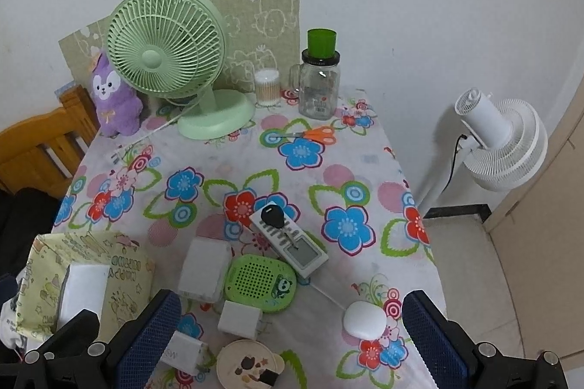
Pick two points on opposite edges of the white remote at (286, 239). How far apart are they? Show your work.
True span ≈ 4.6 cm
Opposite edges: (276, 250), (299, 227)
Span in pixels = √((299 - 276)² + (250 - 227)²) = 33 px
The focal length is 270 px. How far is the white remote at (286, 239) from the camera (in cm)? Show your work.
Distance from the camera = focal length × true span / span in pixels = 270 × 4.6 / 33 = 37.6 cm
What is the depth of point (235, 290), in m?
0.332
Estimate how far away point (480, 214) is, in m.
1.234
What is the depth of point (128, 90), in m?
0.469
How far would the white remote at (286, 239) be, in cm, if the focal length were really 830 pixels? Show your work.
Distance from the camera = focal length × true span / span in pixels = 830 × 4.6 / 33 = 115.7 cm
